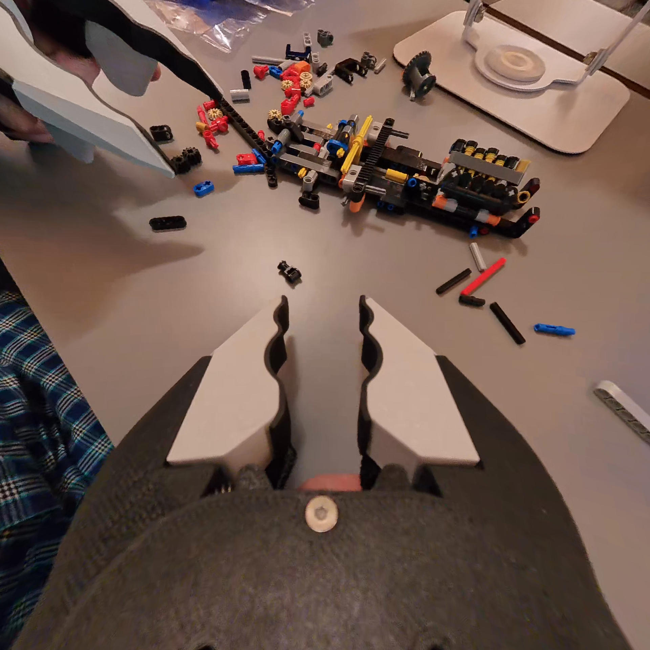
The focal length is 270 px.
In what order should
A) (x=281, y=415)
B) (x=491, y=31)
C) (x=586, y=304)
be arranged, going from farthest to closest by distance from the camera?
(x=491, y=31)
(x=586, y=304)
(x=281, y=415)

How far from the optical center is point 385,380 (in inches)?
3.28

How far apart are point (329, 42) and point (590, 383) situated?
1.317 feet

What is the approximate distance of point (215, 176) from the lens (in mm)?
215

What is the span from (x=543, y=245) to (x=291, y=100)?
25.0 centimetres

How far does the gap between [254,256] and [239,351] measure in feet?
0.37

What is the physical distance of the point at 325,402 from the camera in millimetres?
156

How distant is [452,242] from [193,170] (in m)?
0.21

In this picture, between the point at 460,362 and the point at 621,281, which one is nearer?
the point at 460,362

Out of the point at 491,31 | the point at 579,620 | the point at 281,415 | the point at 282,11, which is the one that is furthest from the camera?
the point at 491,31

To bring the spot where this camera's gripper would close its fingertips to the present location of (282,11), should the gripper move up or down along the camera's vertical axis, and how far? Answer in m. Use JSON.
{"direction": "up", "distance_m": 0.327}

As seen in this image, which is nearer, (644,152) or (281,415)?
(281,415)

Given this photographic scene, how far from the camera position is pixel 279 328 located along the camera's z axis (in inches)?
4.14

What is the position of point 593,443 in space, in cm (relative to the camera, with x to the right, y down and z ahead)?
(15.4, 6.8, 15.6)

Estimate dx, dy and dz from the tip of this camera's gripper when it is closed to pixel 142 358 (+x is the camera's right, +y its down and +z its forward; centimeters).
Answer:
(-10.6, 3.4, 0.5)

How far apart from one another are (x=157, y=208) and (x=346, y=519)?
0.23 metres

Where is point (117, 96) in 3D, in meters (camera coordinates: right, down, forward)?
(-0.185, -0.203, 0.242)

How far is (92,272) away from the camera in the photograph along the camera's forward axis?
17.6 centimetres

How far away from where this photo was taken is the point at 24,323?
207 millimetres

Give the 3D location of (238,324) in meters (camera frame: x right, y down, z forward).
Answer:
(-0.054, 0.000, 0.170)

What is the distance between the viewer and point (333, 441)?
0.15 metres

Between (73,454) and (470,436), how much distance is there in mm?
232

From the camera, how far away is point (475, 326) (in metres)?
0.18

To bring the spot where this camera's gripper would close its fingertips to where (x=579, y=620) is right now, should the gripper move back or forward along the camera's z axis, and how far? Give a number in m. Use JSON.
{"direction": "back", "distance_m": 0.112}

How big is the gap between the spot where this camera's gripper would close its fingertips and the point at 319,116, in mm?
204

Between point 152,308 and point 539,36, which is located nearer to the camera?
point 152,308

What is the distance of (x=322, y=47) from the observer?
296 millimetres
